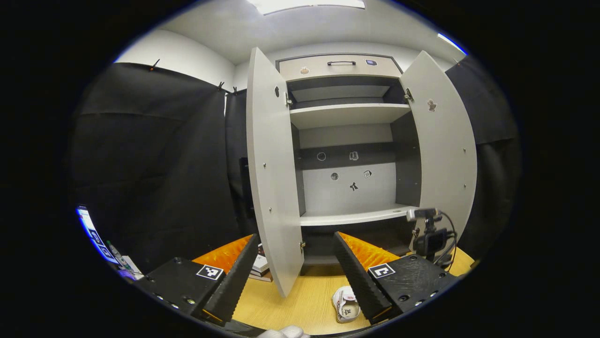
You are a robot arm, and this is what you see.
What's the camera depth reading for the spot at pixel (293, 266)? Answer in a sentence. The estimated depth of the spot at pixel (293, 266) from the camera is 36.3 centimeters.
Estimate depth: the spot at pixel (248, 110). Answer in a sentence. Seen from the camera, the spot at pixel (248, 110) lies at a depth of 23.5 centimeters.
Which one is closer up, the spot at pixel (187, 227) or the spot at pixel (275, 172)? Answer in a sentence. From the camera's viewpoint, the closer of the spot at pixel (187, 227) and the spot at pixel (275, 172) is the spot at pixel (275, 172).
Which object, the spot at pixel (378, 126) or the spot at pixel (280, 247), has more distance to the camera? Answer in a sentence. Between the spot at pixel (280, 247) and the spot at pixel (378, 126), the one that lies farther from the camera is the spot at pixel (378, 126).
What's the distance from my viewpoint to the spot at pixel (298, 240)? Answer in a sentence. From the lens, the spot at pixel (298, 240) is about 44.7 centimeters away.
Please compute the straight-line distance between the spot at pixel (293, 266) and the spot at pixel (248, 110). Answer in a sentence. Going straight from the spot at pixel (293, 266) to the spot at pixel (248, 110) covers 46.9 centimeters.
